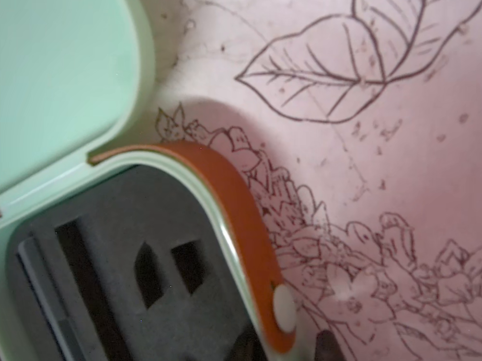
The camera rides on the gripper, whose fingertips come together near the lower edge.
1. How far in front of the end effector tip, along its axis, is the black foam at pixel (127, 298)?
1.1 centimeters.
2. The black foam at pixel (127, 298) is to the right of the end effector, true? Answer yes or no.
No.
